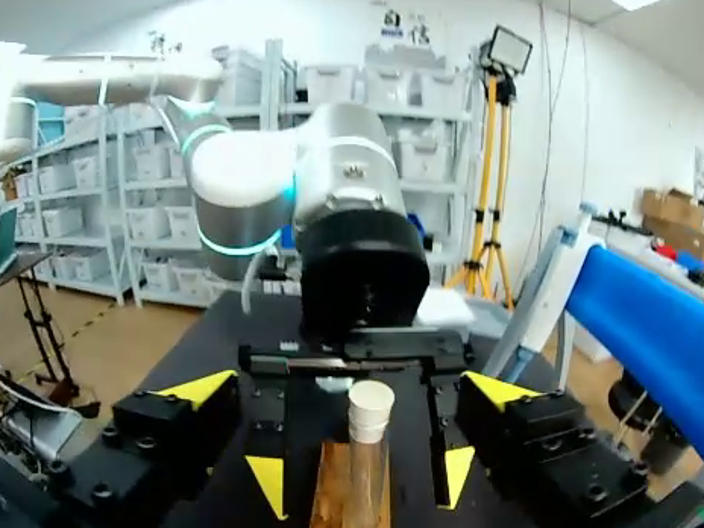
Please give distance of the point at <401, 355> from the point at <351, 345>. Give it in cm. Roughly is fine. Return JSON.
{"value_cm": 3}

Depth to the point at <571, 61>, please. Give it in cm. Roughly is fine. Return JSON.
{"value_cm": 183}

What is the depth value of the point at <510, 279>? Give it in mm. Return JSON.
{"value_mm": 2449}

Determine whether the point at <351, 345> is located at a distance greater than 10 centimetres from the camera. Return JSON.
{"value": true}

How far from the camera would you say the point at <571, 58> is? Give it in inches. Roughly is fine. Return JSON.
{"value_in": 72}

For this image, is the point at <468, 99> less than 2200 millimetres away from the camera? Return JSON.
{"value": true}

